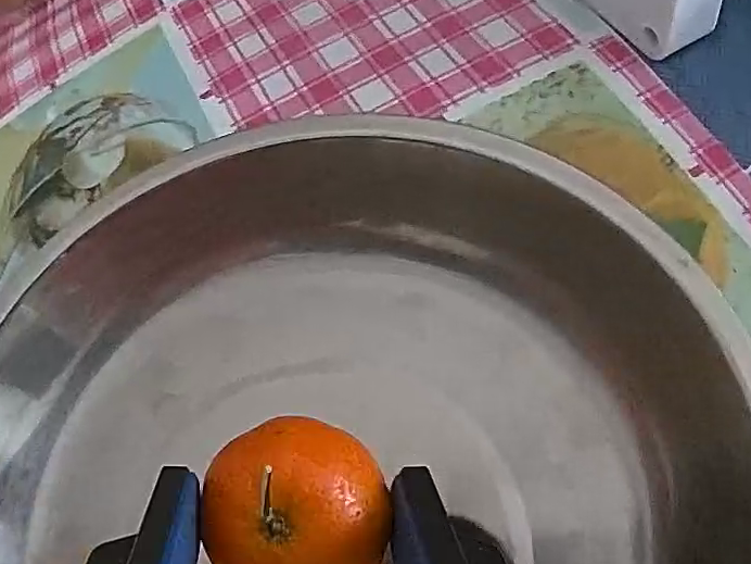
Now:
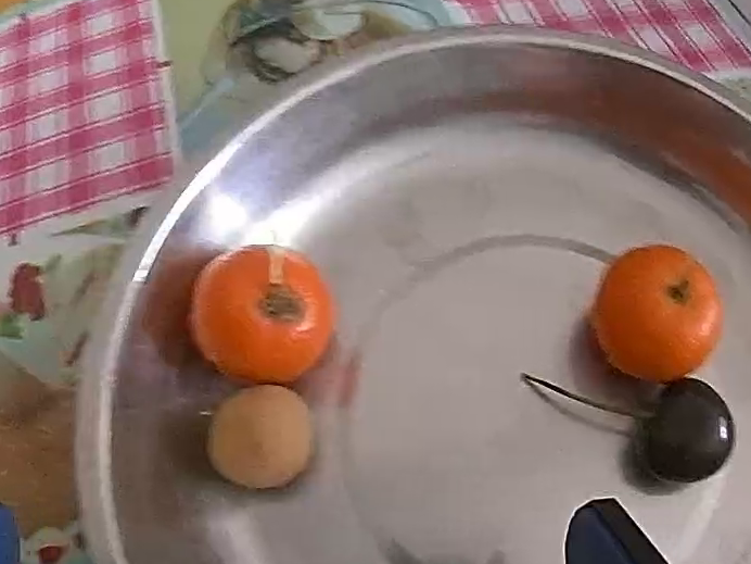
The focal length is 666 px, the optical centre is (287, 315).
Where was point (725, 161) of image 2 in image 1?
[495, 218]
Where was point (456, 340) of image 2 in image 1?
hidden
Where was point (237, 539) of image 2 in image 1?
out of view
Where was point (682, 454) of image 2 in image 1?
out of view
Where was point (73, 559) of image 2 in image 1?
out of view
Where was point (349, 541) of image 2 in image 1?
out of view
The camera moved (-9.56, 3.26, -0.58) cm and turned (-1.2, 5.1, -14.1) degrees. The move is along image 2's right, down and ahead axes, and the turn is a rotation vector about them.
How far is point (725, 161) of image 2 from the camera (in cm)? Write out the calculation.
In image 1: (495, 218)
Lens distortion: too large to triangulate
Estimated depth ≈ 17.5 cm
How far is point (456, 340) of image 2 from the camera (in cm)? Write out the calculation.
In image 1: hidden, so can't triangulate
Estimated depth ≈ 18.4 cm
